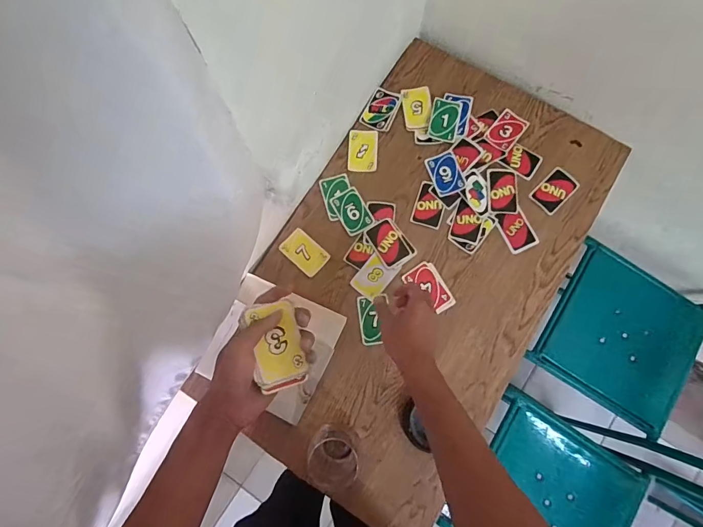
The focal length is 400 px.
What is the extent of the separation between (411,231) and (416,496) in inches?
17.42

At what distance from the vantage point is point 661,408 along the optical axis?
35.61 inches

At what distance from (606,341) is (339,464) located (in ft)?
2.30

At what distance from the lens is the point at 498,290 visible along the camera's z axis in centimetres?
70.7

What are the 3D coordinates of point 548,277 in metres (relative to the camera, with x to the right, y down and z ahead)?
(0.346, 0.025, 0.701)

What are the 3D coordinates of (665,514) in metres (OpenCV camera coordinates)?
(0.979, 0.783, 1.240)

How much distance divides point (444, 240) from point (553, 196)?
21.7 centimetres

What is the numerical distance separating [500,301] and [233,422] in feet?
1.62

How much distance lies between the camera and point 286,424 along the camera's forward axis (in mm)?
671

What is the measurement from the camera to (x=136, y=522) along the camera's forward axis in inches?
13.90

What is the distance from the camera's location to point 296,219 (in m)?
0.74

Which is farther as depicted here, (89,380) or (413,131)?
(413,131)

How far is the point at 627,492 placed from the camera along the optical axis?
0.89 m

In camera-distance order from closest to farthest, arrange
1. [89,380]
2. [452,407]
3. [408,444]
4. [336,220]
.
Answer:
[89,380], [452,407], [408,444], [336,220]

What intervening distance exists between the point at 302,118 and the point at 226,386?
0.37 m

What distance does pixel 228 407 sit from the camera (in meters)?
0.41

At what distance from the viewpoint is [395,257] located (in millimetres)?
717

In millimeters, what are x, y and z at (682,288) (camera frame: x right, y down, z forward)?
(781, 59, 940)

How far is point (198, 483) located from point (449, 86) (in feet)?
2.52

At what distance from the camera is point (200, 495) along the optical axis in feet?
1.27

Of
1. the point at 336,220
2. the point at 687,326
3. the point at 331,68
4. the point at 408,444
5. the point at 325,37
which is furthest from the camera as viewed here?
the point at 687,326

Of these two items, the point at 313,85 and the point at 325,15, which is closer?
the point at 325,15

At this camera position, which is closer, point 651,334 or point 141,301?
point 141,301
